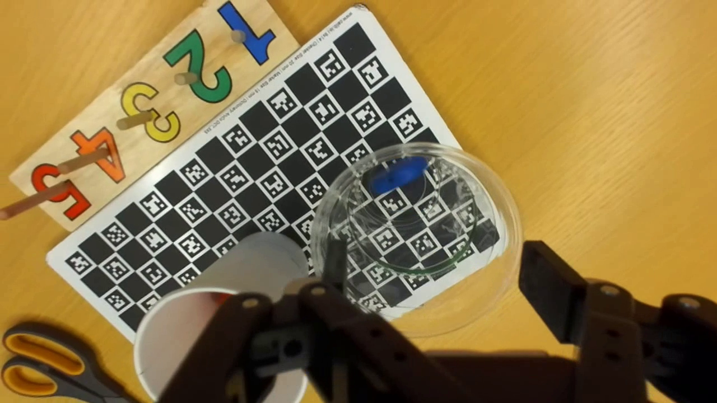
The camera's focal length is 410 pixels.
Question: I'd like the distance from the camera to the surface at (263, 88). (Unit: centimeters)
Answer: I'd say 27cm.

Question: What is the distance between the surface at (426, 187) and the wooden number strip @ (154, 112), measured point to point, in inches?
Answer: It comes to 7in.

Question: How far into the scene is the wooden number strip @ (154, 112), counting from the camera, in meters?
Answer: The depth is 0.27m.

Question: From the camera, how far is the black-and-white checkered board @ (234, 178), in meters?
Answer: Roughly 0.29m from the viewpoint.

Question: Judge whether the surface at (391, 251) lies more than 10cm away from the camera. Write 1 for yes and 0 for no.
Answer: 1

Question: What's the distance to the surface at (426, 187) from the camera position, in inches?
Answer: Its depth is about 11in.

